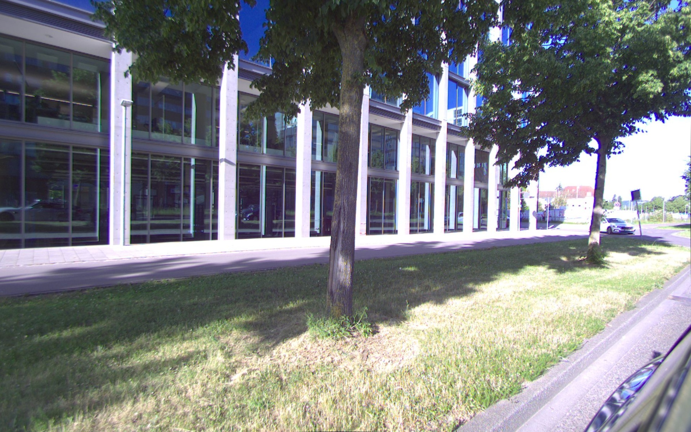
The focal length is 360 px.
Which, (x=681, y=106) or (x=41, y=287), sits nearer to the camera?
(x=41, y=287)

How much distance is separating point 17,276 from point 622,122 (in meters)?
16.1

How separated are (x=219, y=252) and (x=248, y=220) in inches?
849

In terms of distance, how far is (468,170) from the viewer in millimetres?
26502

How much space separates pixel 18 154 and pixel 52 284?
8.20 meters

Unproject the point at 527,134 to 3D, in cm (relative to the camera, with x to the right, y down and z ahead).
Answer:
(633, -255, 1215)

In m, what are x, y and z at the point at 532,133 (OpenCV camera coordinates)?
(6.48, -2.55, 12.10)

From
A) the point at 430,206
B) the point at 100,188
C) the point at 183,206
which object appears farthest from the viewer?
the point at 430,206

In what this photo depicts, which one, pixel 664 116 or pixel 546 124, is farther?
pixel 664 116

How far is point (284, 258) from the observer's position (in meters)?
10.3

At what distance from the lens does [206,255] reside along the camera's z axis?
10321 millimetres

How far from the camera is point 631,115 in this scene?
984 cm

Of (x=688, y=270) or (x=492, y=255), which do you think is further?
(x=492, y=255)

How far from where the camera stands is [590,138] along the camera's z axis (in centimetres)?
1314

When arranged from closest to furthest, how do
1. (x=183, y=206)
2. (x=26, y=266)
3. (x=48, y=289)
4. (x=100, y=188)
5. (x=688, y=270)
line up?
(x=48, y=289) → (x=26, y=266) → (x=688, y=270) → (x=100, y=188) → (x=183, y=206)

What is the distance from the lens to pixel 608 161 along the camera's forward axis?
35.4 feet

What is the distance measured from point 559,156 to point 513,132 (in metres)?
2.20

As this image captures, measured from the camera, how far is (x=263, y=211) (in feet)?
58.0

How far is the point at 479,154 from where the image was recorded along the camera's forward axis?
3064cm

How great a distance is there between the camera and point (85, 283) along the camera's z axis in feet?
21.9

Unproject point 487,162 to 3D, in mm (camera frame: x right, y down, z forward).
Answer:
(12904, -4191, 31542)

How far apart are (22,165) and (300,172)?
158 feet

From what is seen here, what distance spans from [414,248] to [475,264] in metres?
4.19
